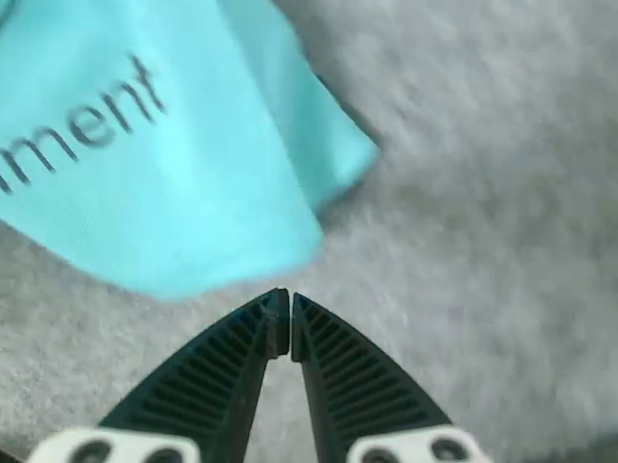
The surface at (362, 414) sits 8.6 centimeters from the camera.
The segment joining the surface at (294, 52) and the surface at (494, 448) has a length of 21.8 centimeters.
From where the picture was taken, the surface at (494, 448) is about 23.0 centimeters away.
In the real scene, the surface at (248, 370) and the surface at (315, 44) are separated by 11.2 centimeters, point to point.
Measured point to point, the surface at (362, 414) and the surface at (584, 413) are 19.2 centimeters apart.
Looking through the camera, the surface at (584, 413) is about 21.9 centimeters away.
Between the surface at (339, 343) and the surface at (315, 44), the one that lies farther from the camera is the surface at (315, 44).
The surface at (294, 52) has a depth from the camera of 15.0 centimeters.
